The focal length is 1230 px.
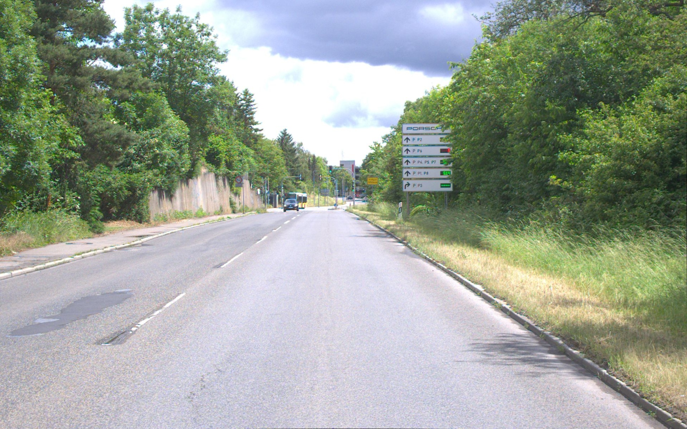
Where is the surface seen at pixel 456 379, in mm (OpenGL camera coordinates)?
(958, -1409, -10231)

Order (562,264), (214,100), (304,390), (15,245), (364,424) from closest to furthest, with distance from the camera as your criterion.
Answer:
(364,424) → (304,390) → (562,264) → (15,245) → (214,100)

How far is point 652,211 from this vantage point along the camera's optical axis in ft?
80.9

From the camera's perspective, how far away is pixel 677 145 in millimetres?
25380

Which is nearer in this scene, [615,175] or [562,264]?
[562,264]

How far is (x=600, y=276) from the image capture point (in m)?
19.8

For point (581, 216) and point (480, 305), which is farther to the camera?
point (581, 216)

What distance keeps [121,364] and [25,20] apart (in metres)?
23.2

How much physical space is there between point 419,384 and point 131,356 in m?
2.90

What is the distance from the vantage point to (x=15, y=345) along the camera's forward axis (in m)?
12.7

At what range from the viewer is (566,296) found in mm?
15898

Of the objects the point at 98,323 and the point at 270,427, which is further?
the point at 98,323

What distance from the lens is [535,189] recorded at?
122 ft

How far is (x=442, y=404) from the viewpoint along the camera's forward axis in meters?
8.97

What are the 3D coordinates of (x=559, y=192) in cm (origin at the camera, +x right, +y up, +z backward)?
(626, 49, -3523)

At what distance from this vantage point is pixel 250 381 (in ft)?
32.5

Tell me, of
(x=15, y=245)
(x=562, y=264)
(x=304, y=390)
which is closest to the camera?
(x=304, y=390)

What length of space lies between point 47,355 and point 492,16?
36.4 metres

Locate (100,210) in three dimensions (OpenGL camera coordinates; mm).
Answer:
(-8899, 4, -45253)

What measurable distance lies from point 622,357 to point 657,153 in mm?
15736

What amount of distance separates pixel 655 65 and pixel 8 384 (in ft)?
76.8

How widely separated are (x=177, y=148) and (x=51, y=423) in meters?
53.8

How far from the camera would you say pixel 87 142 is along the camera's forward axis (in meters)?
42.3
